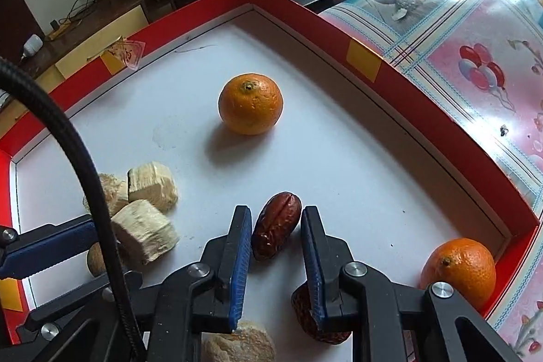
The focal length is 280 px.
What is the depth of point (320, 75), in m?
0.178
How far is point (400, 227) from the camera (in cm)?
12.3
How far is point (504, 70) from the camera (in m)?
0.166
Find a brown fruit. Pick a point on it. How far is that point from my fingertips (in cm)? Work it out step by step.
Where the fingertips would meet: pixel (274, 222), depth ≈ 12.9 cm
Brown fruit: pixel (278, 219), depth ≈ 11.5 cm
Ahead = object depth - fingertip depth = 11.5 - 12.9 = -1.4 cm
Right of the fingertips ≈ 0.2 cm
Down from the fingertips ≈ -0.5 cm
Total distance = √(ahead² + right² + down²) = √((-1.4)² + 0.2² + (-0.5)²) = 1.5 cm
